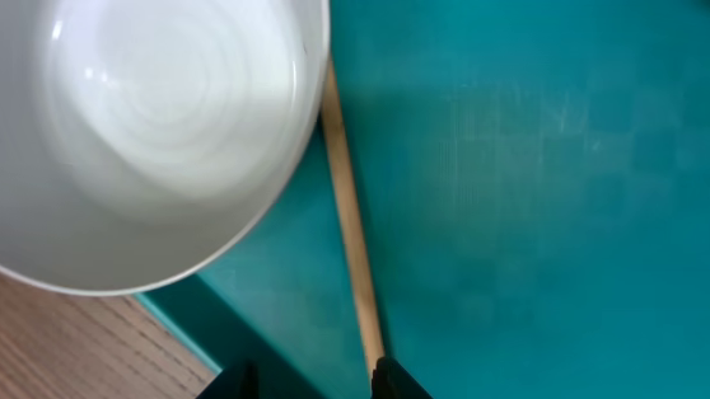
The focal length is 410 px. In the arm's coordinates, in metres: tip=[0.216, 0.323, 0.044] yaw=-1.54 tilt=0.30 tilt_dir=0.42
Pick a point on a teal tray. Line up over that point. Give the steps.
Teal tray: pixel (533, 107)
Going straight down, the gripper lands at: (330, 307)
Offset right in the picture ≈ 0.061 m
Offset up in the picture ≈ 0.066 m
Picture right, in the arm's axes = (cos(yaw), sin(yaw)) = (cos(-1.54), sin(-1.54)) = (0.031, -1.000)
Picture up, in the arm's axes = (-sin(yaw), cos(yaw)) = (1.000, 0.031)
Move = offset right × picture right + offset up × picture up = 0.061 × (0.031, -1.000) + 0.066 × (1.000, 0.031) = (0.068, -0.059) m
Goal = tip + move = (0.216, 0.323) + (0.068, -0.059) = (0.284, 0.264) m
Distance to move = √(0.068² + (-0.059)²) = 0.090 m
Lined up to begin with (within 0.02 m)? 0.090 ≥ 0.02, so no
